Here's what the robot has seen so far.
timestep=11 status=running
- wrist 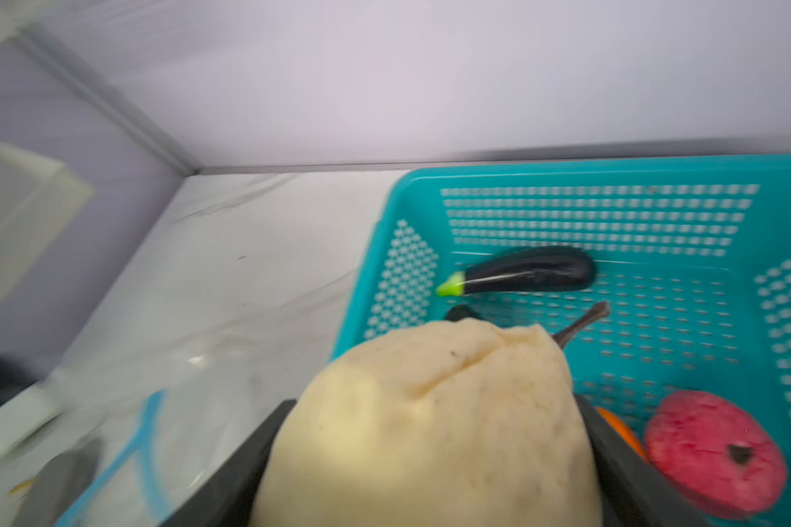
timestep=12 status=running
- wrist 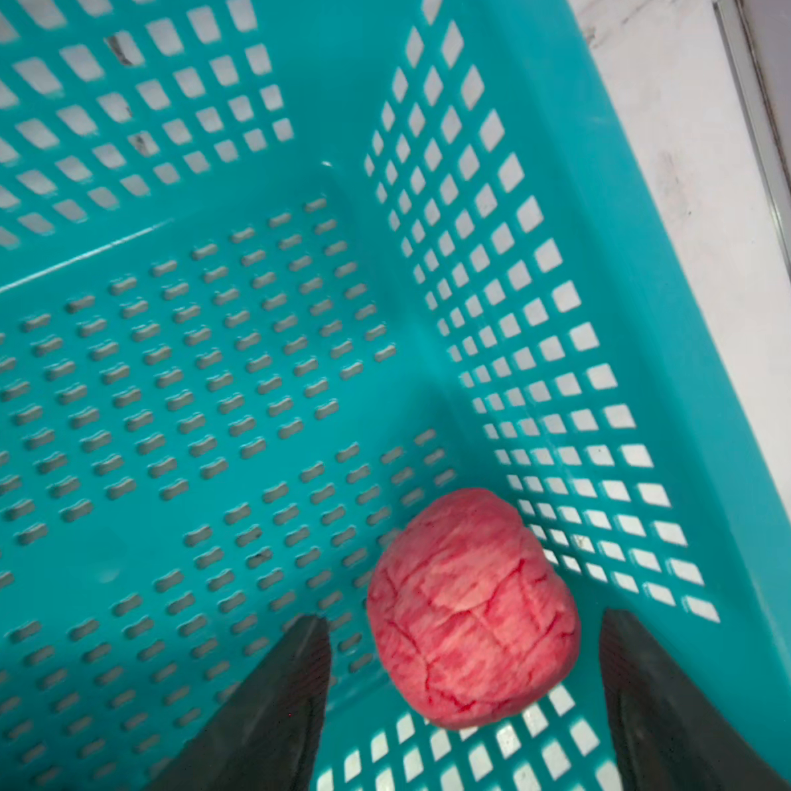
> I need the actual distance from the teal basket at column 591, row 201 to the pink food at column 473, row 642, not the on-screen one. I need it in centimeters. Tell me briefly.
Looks like 11.4 cm.
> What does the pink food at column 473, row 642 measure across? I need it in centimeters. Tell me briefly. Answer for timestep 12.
About 5.7 cm, judging by the image.
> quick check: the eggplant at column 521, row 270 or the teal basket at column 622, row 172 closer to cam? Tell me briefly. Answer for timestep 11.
The closer one is the teal basket.
